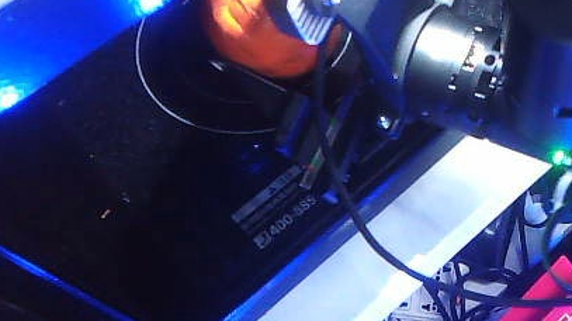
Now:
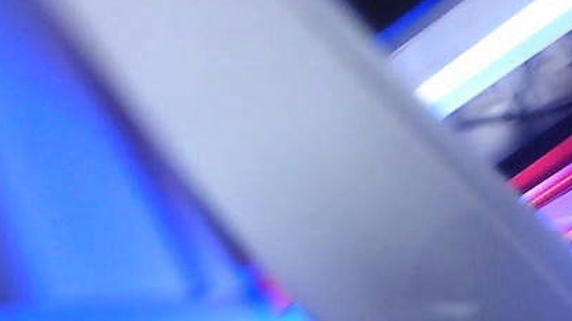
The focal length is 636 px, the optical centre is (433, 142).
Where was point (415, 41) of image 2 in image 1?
out of view
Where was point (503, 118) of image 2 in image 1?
out of view
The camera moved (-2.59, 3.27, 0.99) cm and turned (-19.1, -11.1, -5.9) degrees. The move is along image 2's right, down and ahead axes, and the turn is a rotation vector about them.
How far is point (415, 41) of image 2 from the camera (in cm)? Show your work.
Same point in image 1: out of view, so can't triangulate
Depth by eye ≈ 37.0 cm
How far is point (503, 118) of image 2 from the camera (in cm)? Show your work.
Same point in image 1: out of view, so can't triangulate
Depth by eye ≈ 77.8 cm
